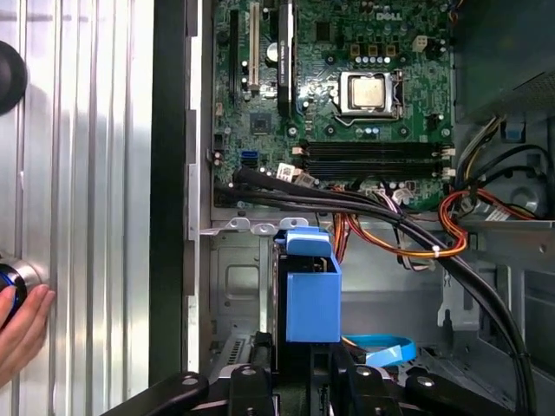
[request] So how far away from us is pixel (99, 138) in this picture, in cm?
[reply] Depth: 37 cm.
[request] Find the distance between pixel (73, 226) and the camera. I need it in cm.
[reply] Its depth is about 37 cm.
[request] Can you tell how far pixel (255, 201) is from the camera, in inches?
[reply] 12 in or so.
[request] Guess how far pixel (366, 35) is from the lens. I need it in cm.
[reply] 36 cm, roughly.
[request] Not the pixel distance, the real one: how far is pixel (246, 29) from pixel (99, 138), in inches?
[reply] I get 8 in.
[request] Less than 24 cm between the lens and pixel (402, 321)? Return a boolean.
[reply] False
